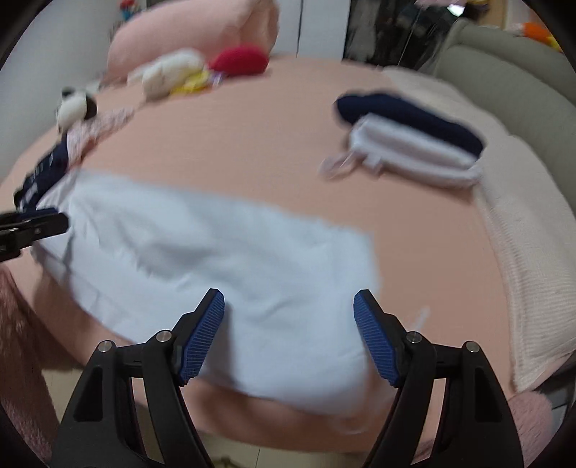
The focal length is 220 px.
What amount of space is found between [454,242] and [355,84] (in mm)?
657

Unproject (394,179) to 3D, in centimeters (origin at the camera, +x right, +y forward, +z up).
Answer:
(14.9, 27.6, 7.9)

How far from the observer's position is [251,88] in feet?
1.59

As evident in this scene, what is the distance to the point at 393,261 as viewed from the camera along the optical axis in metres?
0.19

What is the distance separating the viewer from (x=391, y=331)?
0.255 feet

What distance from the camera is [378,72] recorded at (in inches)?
32.05

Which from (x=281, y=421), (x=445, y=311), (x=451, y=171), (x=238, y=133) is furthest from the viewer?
(x=238, y=133)

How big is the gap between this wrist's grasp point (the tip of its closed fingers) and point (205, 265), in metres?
0.07

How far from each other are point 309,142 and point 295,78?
431 mm

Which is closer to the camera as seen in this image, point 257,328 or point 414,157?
point 257,328

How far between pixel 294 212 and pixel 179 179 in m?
0.15

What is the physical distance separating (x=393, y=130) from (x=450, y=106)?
0.57 meters

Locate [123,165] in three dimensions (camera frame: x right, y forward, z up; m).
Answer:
(-0.261, 0.273, 0.113)

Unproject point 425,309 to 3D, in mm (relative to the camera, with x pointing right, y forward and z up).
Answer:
(126, 165, -66)

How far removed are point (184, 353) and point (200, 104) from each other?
510 mm

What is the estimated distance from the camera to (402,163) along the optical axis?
10.31 inches

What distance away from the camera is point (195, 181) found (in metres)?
0.25

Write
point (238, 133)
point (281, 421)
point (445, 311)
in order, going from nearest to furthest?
point (281, 421)
point (445, 311)
point (238, 133)

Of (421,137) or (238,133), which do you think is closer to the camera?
(421,137)

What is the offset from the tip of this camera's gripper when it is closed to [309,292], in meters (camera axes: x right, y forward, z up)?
(0.015, 0.021, -0.002)

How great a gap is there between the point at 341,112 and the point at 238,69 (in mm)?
477

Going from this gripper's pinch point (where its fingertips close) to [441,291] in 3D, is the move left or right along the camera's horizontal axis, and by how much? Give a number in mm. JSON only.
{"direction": "right", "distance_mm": 152}

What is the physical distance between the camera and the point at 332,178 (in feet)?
0.88

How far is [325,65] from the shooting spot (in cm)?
79.0

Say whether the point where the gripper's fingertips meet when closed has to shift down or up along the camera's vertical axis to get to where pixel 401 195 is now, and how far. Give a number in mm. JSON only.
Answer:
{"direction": "up", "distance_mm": 89}

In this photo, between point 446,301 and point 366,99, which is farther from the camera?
point 366,99

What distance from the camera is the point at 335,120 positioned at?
379 millimetres
